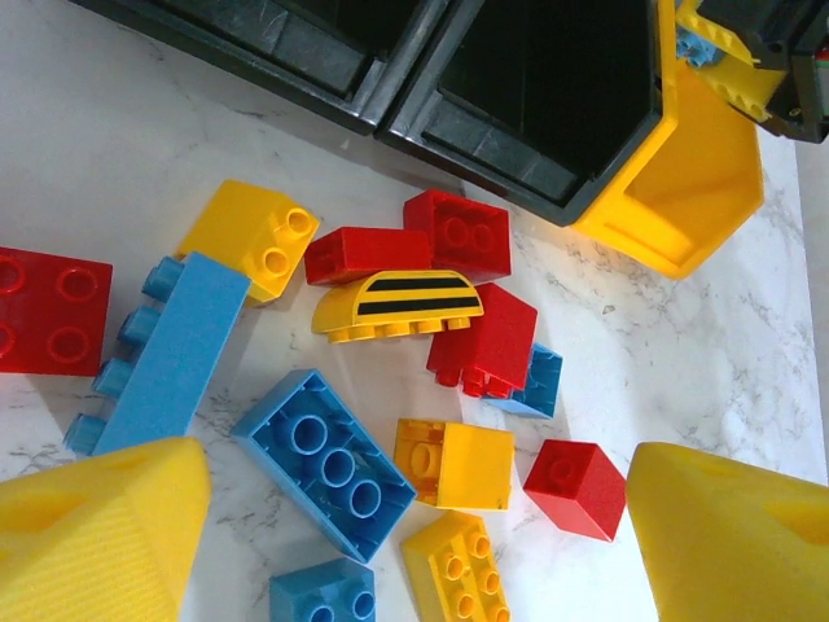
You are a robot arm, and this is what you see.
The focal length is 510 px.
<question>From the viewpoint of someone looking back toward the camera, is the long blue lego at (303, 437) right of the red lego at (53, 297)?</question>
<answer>No</answer>
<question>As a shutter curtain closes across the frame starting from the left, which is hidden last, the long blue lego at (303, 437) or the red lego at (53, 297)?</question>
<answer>The long blue lego</answer>
